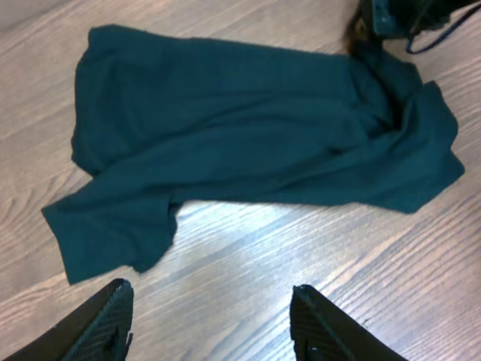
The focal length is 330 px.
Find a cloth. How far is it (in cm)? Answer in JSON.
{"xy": [218, 120], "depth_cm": 45.6}
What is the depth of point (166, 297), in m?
0.420
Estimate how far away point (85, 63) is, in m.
0.478
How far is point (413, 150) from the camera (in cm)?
42.8
